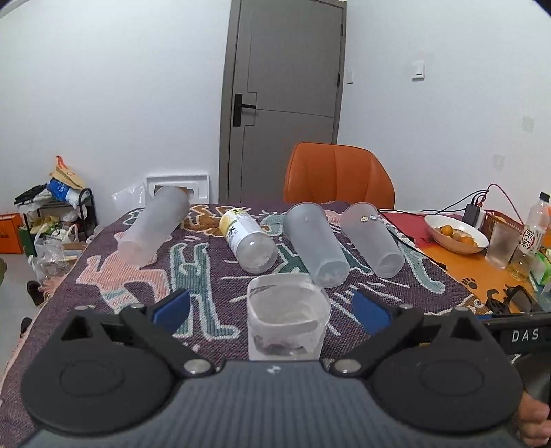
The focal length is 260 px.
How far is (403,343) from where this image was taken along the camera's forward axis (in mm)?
71

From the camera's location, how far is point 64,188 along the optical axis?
1258 millimetres

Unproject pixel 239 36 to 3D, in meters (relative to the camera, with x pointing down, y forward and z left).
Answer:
(-1.265, 1.316, 0.221)

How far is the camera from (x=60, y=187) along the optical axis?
4.057 ft

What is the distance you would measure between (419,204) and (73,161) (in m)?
2.154

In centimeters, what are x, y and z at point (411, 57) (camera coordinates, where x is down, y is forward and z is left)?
(-85.9, 91.9, -68.7)

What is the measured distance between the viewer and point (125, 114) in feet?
4.475

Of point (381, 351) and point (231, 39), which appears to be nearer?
point (381, 351)

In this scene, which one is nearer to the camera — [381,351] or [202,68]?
[381,351]

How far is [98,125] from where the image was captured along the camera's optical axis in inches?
52.43

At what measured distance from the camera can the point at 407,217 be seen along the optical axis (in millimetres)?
680

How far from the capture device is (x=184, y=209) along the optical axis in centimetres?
47.7

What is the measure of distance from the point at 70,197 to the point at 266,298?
1.705m

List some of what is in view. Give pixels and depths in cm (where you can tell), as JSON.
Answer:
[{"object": "labelled bottle", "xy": [248, 241], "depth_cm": 36.0}, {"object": "patterned tablecloth", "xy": [103, 276], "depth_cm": 31.5}, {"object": "orange chair", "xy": [339, 177], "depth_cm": 94.2}, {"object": "fruit bowl", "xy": [455, 234], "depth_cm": 52.8}, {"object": "clear plastic cup", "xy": [286, 317]}]

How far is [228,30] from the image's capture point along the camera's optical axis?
1279mm

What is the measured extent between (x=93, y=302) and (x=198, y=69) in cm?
160.0

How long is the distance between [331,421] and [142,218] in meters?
0.420

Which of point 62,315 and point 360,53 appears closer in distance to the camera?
point 62,315
